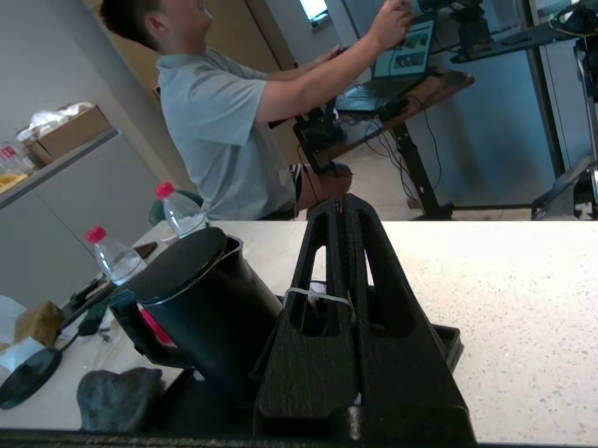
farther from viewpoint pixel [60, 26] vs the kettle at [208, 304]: pixel [60, 26]
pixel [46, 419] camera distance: 0.7 metres
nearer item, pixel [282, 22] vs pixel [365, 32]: pixel [365, 32]
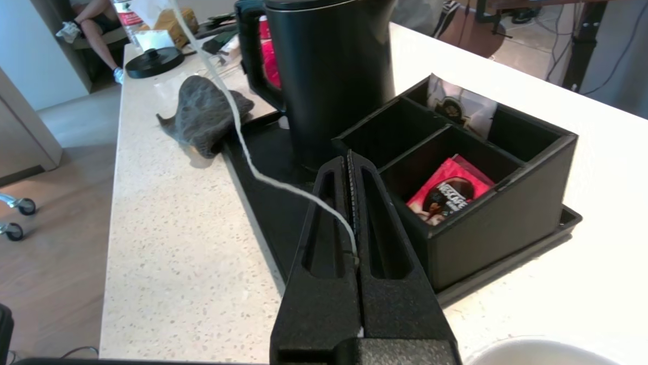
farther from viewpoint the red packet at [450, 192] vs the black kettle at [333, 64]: the black kettle
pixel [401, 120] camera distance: 0.4 metres
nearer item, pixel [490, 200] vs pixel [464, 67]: pixel [490, 200]
